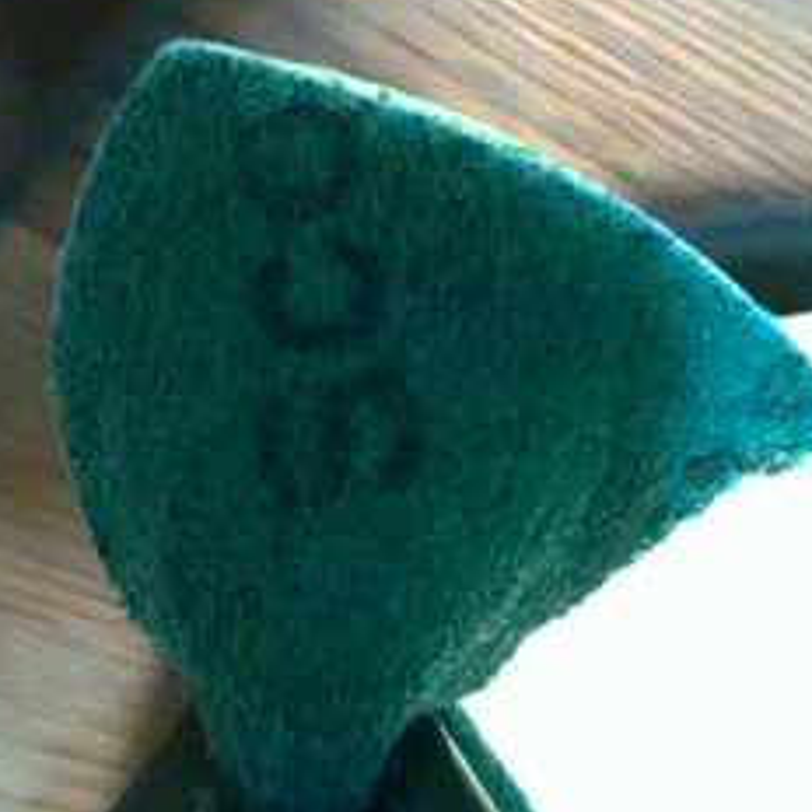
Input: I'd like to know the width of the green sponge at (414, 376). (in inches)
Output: 1.7
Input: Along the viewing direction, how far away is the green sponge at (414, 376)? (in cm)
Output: 7.8
